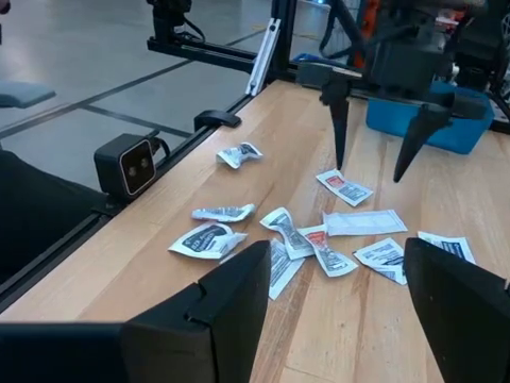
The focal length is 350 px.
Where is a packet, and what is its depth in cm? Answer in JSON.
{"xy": [345, 188], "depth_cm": 39.7}
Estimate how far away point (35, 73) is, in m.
2.279
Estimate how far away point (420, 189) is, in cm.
42.5
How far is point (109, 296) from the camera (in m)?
0.243
